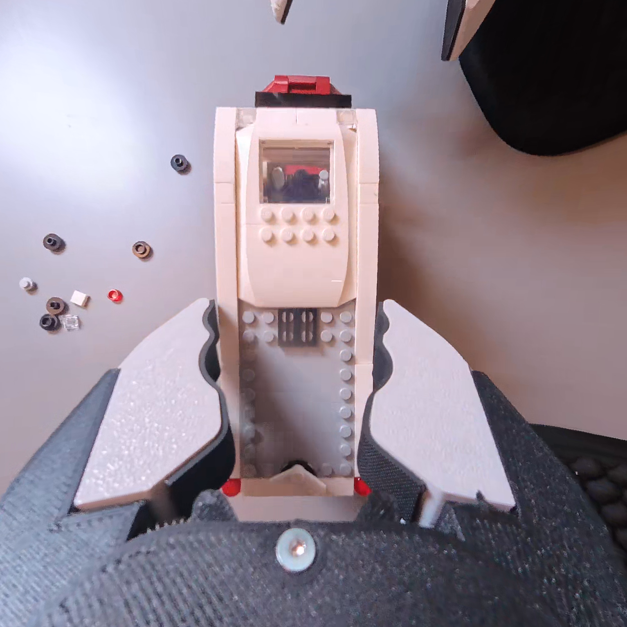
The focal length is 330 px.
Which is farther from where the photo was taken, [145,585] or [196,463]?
[196,463]

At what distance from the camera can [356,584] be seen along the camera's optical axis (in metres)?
0.045

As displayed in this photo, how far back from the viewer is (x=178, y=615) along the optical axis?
0.041 metres

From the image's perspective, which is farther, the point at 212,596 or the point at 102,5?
the point at 102,5

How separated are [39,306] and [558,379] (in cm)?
34.1

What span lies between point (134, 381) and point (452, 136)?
9.93 inches

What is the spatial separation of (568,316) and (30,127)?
0.383m

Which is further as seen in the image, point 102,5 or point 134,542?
point 102,5

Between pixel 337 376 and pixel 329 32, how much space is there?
0.809ft

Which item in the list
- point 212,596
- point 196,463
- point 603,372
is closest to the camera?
point 212,596

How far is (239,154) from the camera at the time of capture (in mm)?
134

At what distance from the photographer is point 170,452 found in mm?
66

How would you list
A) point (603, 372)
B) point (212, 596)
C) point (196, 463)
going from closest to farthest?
point (212, 596)
point (196, 463)
point (603, 372)

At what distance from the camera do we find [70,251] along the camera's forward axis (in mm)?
210

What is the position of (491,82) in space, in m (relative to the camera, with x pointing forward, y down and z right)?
(0.228, -0.151, 0.116)

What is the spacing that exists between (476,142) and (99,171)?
25.8 cm

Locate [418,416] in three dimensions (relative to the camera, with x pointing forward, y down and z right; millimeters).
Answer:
(77, 24, 24)

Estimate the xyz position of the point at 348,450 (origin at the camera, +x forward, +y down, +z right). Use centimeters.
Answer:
(13.5, 5.7, 1.4)

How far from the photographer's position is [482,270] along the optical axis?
0.229 metres

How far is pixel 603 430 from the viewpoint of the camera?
0.728ft

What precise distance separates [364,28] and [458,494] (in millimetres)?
296

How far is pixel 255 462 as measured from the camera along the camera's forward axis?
0.134 meters

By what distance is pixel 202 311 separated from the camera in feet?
0.370
